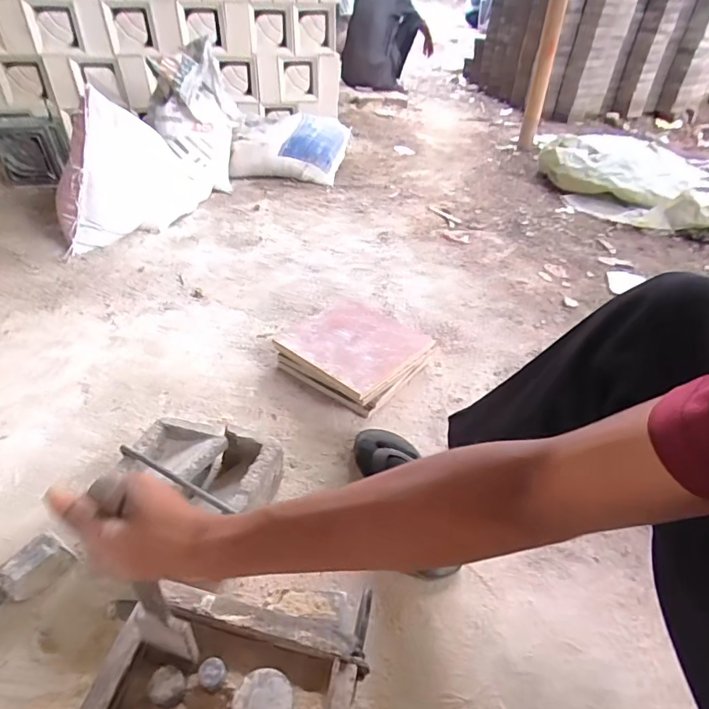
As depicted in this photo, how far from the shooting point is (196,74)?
147.2 centimetres

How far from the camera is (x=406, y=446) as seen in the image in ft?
2.72

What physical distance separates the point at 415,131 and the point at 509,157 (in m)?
0.51

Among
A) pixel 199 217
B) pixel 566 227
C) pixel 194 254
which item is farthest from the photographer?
pixel 566 227

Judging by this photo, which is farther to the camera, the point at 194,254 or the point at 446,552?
the point at 194,254

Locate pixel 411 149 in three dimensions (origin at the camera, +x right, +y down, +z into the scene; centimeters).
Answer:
(27.2, -97.7, 219.6)

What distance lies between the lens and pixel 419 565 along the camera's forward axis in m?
0.35

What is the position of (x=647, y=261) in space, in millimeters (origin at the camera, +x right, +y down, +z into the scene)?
(1003, -319, 1577)

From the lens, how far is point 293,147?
1668 mm

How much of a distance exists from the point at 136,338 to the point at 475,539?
87.9 cm

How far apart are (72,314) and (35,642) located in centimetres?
69.2

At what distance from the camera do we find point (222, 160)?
1.65 metres

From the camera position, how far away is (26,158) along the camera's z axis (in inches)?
60.05

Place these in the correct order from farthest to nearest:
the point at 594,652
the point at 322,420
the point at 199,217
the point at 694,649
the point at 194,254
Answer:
the point at 199,217, the point at 194,254, the point at 322,420, the point at 594,652, the point at 694,649

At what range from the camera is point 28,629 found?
584 mm

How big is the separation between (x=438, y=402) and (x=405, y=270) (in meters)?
0.52

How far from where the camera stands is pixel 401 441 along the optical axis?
33.06 inches

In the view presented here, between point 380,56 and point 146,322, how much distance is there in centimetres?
221.4

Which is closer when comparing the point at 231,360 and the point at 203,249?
the point at 231,360

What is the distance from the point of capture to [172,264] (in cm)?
125.1

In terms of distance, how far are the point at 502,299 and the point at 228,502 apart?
91.4 centimetres

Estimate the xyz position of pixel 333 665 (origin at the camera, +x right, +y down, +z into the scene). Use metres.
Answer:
(-0.022, 0.326, 0.483)
